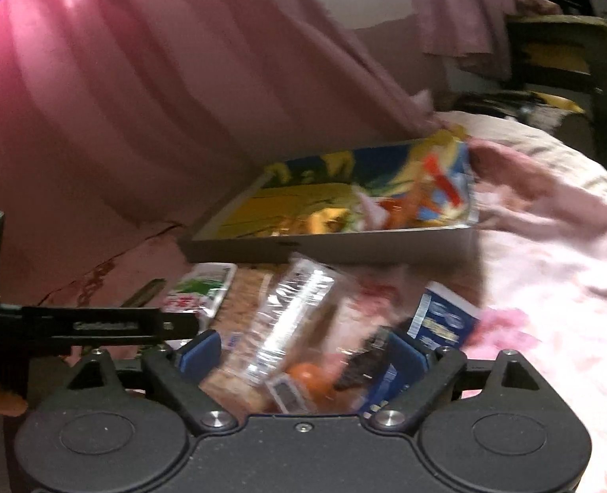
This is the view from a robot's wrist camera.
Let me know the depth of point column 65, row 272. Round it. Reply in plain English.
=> In this image, the depth of point column 65, row 272 is roughly 17 in.
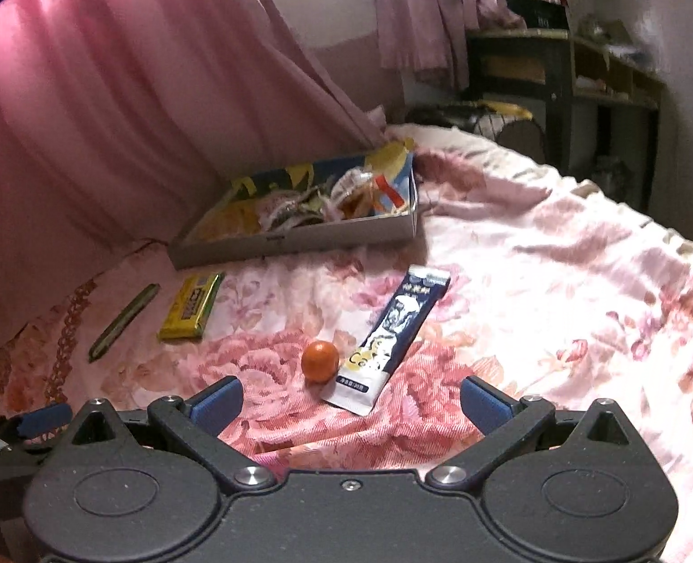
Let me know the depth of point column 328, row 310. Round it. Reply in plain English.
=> In this image, the depth of point column 328, row 310 is roughly 13 in.
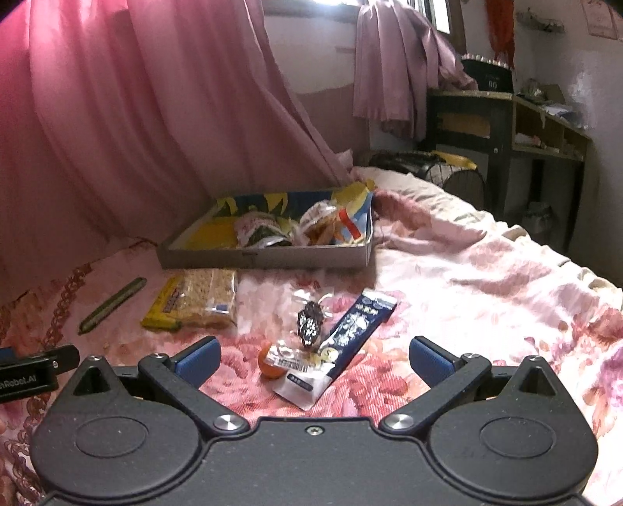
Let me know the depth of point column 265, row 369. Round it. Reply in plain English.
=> In this image, the depth of point column 265, row 369 is roughly 10 in.
